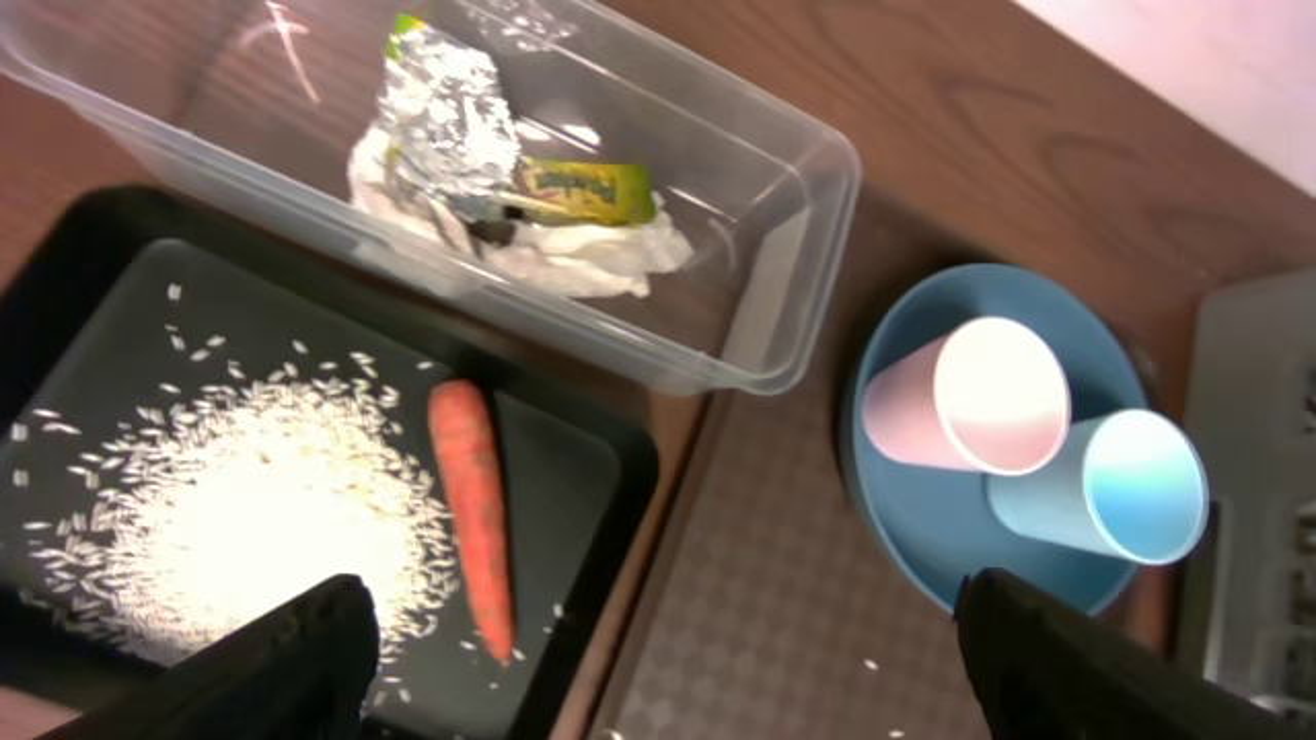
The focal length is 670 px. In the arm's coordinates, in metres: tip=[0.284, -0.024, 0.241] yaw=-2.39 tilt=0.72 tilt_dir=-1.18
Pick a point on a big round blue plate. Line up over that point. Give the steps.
Big round blue plate: at (948, 541)
Where the gripper would land: (509, 537)
Error right in the image ≈ 0.253 m
Error up in the image ≈ -0.002 m
Image right, in the arm's axes = (cos(yaw), sin(yaw)) = (cos(-2.39), sin(-2.39)) = (-0.731, -0.683)
Image up, in the arm's axes = (-sin(yaw), cos(yaw)) = (0.683, -0.731)
Move = error right × image right + error up × image up = 0.253 × (-0.731, -0.683) + (-0.002) × (0.683, -0.731) = (-0.186, -0.171) m
Goal = tip + move = (0.284, -0.024) + (-0.186, -0.171) = (0.098, -0.195) m
Distance to move = √((-0.186)² + (-0.171)²) = 0.253 m
Lined up to begin with (within 0.02 m)? 0.253 ≥ 0.02, so no
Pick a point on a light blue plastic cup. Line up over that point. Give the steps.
Light blue plastic cup: at (1113, 500)
Where the gripper would land: (509, 537)
Error right in the image ≈ 0.319 m
Error up in the image ≈ 0.022 m
Image right, in the arm's axes = (cos(yaw), sin(yaw)) = (cos(-2.39), sin(-2.39)) = (-0.731, -0.683)
Image up, in the arm's axes = (-sin(yaw), cos(yaw)) = (0.683, -0.731)
Move = error right × image right + error up × image up = 0.319 × (-0.731, -0.683) + 0.022 × (0.683, -0.731) = (-0.218, -0.234) m
Goal = tip + move = (0.284, -0.024) + (-0.218, -0.234) = (0.066, -0.258) m
Distance to move = √((-0.218)² + (-0.234)²) = 0.320 m
Lined up to begin with (within 0.02 m)? 0.320 ≥ 0.02, so no
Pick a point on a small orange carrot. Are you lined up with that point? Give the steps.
Small orange carrot: at (459, 412)
Where the gripper would land: (509, 537)
Error right in the image ≈ -0.027 m
Error up in the image ≈ 0.056 m
Image right, in the arm's axes = (cos(yaw), sin(yaw)) = (cos(-2.39), sin(-2.39)) = (-0.731, -0.683)
Image up, in the arm's axes = (-sin(yaw), cos(yaw)) = (0.683, -0.731)
Move = error right × image right + error up × image up = -0.027 × (-0.731, -0.683) + 0.056 × (0.683, -0.731) = (0.058, -0.022) m
Goal = tip + move = (0.284, -0.024) + (0.058, -0.022) = (0.342, -0.046) m
Distance to move = √(0.058² + (-0.022)²) = 0.062 m
Lined up (within 0.02 m)? 0.062 ≥ 0.02, so no
